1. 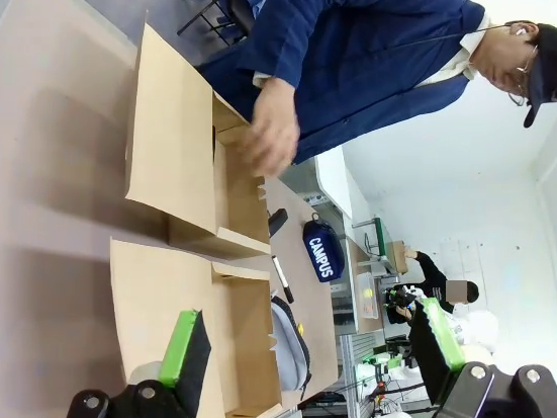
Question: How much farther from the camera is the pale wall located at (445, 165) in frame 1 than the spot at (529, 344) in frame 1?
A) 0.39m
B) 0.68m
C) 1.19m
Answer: B

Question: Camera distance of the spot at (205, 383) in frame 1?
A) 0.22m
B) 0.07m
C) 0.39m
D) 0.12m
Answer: C

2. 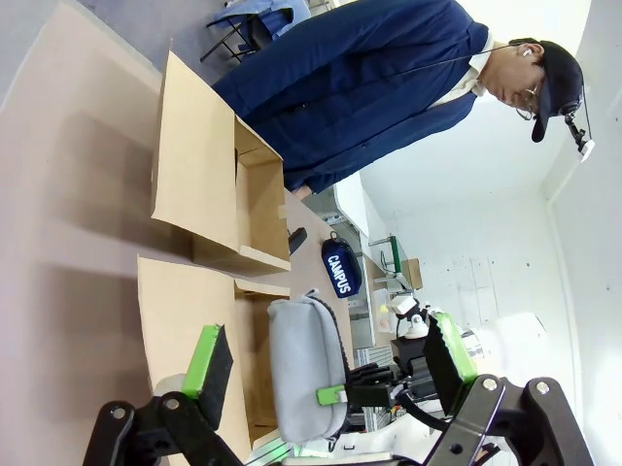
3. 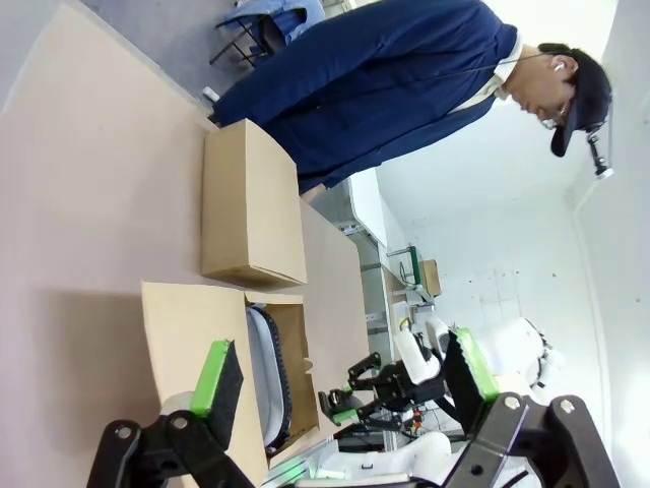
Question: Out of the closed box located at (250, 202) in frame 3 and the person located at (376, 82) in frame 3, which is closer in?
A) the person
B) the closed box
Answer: B

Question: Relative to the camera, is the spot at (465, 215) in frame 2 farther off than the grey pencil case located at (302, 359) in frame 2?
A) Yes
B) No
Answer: A

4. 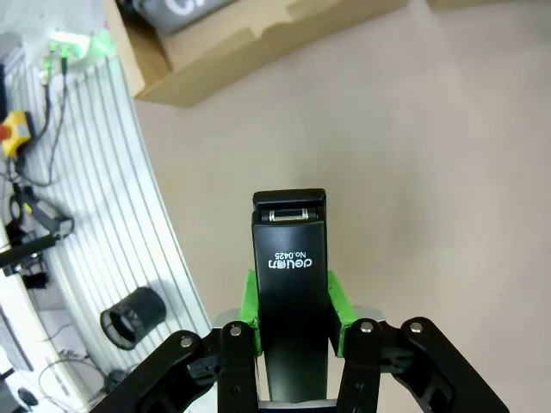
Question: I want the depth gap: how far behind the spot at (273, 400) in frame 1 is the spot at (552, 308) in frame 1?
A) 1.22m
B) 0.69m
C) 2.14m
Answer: C

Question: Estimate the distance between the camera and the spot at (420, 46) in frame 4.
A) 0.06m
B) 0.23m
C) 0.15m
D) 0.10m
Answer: B

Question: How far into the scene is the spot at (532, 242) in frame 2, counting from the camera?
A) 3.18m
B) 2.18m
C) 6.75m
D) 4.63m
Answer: A

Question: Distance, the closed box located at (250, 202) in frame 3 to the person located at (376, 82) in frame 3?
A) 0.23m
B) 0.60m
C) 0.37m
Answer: C

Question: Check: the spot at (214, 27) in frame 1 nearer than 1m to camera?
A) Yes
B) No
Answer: B

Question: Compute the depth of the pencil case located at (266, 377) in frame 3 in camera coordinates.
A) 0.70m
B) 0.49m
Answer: B

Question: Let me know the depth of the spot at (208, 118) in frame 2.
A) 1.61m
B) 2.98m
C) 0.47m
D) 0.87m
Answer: C

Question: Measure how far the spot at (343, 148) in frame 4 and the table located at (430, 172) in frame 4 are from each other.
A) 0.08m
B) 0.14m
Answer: A

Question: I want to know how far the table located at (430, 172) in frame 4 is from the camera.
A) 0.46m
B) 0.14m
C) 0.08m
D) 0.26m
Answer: D

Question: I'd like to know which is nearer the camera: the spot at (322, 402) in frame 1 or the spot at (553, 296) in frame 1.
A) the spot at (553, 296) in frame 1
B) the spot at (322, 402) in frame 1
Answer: B

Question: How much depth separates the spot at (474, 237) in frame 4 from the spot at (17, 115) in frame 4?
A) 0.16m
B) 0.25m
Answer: B

